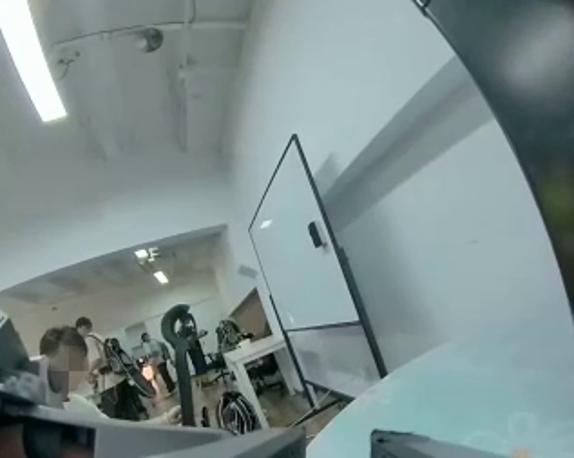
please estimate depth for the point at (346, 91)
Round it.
109 cm from the camera.
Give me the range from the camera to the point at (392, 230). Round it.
119 cm.
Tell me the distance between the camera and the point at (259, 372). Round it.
Around 310 cm.
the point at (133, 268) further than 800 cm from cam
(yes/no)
no
